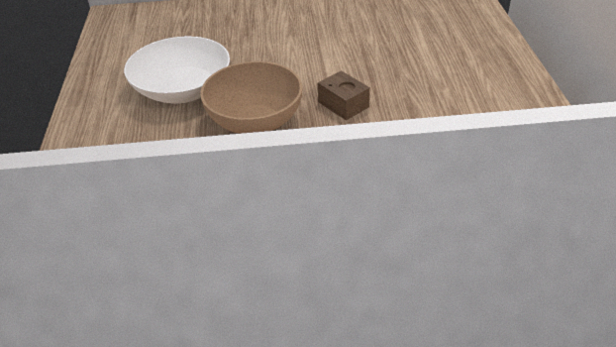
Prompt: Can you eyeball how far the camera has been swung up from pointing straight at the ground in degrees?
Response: 48 deg.

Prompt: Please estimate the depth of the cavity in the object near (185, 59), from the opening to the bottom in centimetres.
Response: 4.9 cm.

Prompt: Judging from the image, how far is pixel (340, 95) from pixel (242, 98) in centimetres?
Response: 19.1 cm.

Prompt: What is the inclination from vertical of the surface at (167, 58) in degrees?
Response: 44 deg.

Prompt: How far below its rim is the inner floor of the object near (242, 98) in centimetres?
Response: 6.6 cm.

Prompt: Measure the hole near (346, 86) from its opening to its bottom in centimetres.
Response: 0.5 cm.

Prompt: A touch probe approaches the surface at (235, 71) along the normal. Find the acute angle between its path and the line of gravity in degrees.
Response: 79 deg.

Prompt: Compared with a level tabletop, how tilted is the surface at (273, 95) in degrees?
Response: 43 deg.

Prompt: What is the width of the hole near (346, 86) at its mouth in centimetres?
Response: 3.0 cm.

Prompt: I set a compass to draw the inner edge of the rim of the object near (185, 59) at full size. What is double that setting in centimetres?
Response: 19.5 cm.

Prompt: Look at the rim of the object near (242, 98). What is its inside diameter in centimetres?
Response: 17.0 cm.

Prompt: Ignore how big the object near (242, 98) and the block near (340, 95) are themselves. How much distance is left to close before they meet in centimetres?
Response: 3.9 cm.

